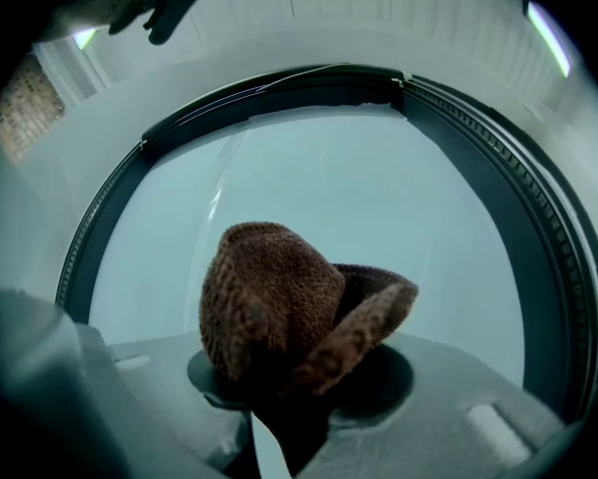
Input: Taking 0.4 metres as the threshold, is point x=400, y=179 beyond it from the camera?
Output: No.
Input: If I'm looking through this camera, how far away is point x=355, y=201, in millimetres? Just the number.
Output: 157
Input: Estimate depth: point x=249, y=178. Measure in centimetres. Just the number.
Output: 20.5
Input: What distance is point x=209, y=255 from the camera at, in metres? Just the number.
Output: 0.151
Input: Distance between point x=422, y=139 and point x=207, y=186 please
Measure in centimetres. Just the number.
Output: 41.3
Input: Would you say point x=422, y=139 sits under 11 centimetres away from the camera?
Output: No.
